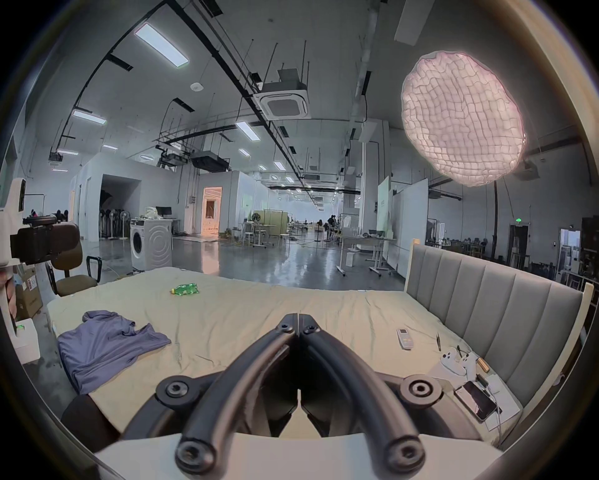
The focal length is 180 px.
depth of pixel (268, 317) - 0.76 m
depth of pixel (272, 261) - 4.13 m
depth of pixel (252, 101) - 3.17 m
depth of pixel (265, 217) - 7.33 m
depth of pixel (239, 202) - 7.24 m
depth of pixel (296, 181) - 8.16 m
